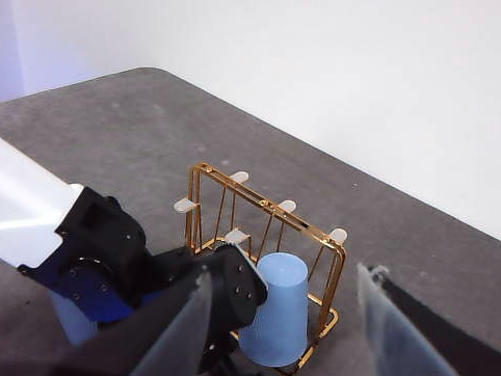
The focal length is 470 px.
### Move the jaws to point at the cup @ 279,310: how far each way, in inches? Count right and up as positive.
[-1, -9]

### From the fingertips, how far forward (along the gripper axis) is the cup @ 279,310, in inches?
12

